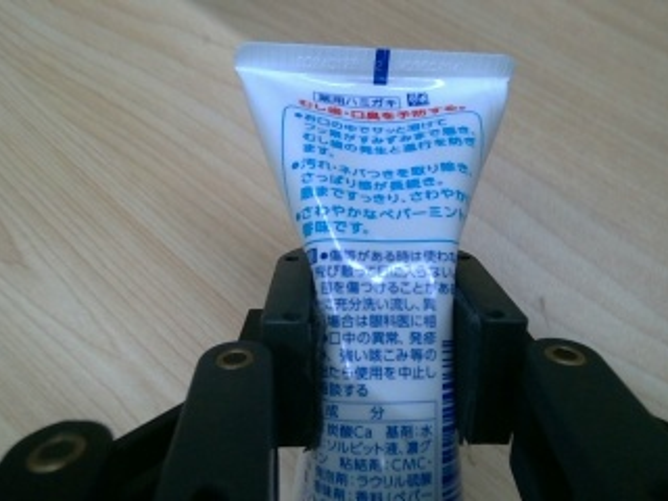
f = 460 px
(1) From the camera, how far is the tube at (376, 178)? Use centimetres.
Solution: around 8.4 centimetres
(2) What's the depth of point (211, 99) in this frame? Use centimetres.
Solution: around 18.0 centimetres
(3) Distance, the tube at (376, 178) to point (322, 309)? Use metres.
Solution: around 0.026 metres
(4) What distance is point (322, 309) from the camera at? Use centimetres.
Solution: around 8.3 centimetres
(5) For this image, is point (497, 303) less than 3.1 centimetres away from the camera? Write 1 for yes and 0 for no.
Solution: 0
